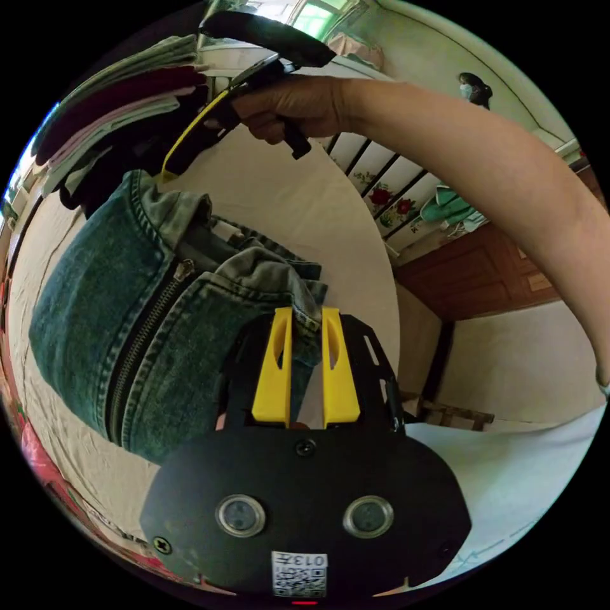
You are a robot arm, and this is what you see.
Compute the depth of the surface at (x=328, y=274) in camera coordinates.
Along the camera's viewing axis, the surface at (x=328, y=274) is 31.0 centimetres out.
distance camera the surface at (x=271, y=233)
The camera sees the surface at (x=271, y=233) at a depth of 26.9 centimetres.
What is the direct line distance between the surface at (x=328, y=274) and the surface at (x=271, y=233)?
The actual distance between the surface at (x=328, y=274) and the surface at (x=271, y=233) is close to 11.9 centimetres.
